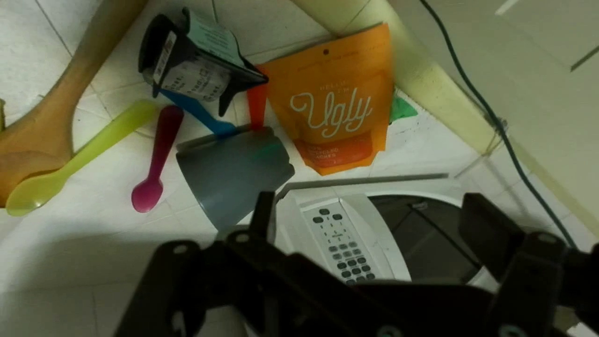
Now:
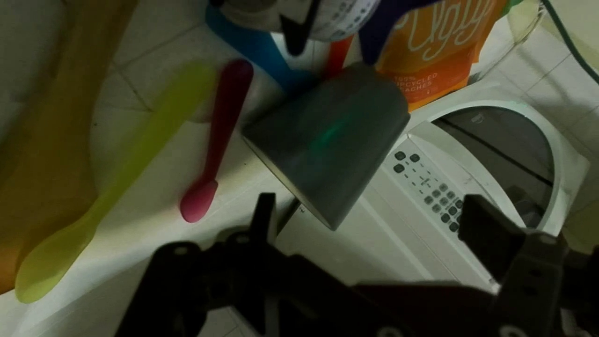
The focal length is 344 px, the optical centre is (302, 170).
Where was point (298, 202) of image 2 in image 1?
hidden
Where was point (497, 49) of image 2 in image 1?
[458, 156]
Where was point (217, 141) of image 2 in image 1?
[158, 153]
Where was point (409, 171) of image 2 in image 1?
[326, 224]
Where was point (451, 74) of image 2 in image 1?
[351, 152]
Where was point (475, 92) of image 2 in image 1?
[431, 186]
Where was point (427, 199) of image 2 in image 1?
[331, 248]
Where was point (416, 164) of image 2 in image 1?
[336, 221]
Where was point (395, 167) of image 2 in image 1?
[314, 218]
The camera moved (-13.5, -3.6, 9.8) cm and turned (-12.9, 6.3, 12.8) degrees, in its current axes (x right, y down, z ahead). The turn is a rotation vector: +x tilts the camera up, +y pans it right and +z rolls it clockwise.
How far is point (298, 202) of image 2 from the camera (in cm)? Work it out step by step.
Same point in image 1: hidden, so can't triangulate
Depth by eye ≈ 50.7 cm
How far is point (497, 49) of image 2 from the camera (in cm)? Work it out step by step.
Same point in image 1: (458, 156)
Lens distortion: small
Corrected for the turn = (458, 156) rotated by (12.9, -6.3, -12.8) degrees = (405, 48)
Disparity in x = 405 - 497 = -92 px
Pixels from centre = 405 - 302 = 103 px
Depth = (focal length × move right - pixels from centre × move ahead) / disparity = (344 × (-13.5) - 103 × 9.8) / (-92) = (-4644 - 1009.4) / (-92) = -5653.4 / (-92) = 61.4 cm
